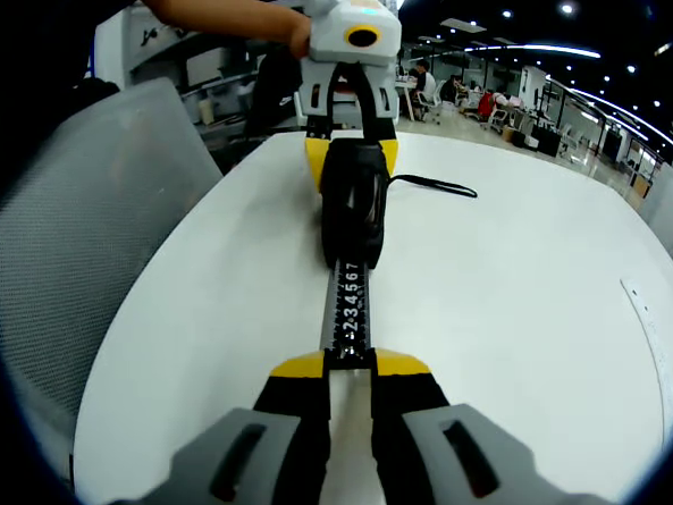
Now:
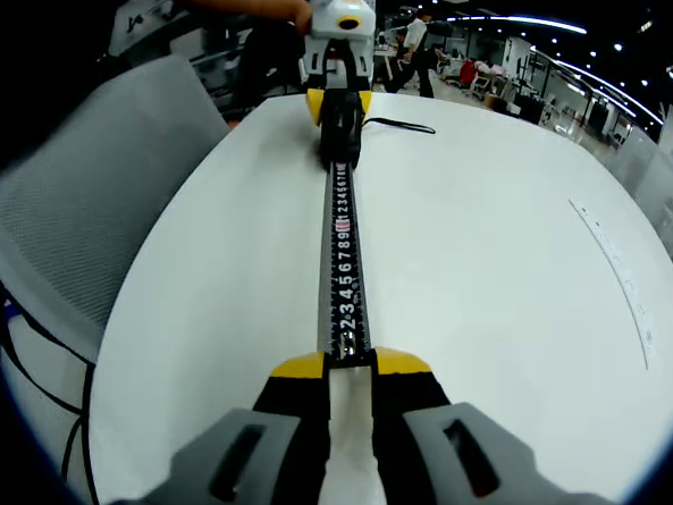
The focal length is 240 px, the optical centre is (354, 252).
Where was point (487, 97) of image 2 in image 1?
[505, 130]
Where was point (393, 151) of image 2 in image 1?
[423, 230]
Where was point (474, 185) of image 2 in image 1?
[527, 286]
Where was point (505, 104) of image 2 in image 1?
[523, 138]
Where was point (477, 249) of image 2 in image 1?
[525, 403]
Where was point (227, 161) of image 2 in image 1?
[207, 229]
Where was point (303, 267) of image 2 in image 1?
hidden
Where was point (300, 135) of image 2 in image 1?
[300, 196]
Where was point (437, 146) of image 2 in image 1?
[478, 219]
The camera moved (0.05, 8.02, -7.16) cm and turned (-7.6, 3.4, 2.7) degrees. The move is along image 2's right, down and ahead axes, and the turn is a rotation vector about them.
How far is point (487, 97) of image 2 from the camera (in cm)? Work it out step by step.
In image 1: (505, 130)
Lens distortion: too large to triangulate
Estimated depth ~ 308.7 cm
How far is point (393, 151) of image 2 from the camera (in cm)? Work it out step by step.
In image 1: (423, 230)
Lens distortion: too large to triangulate
Estimated depth ~ 29.9 cm
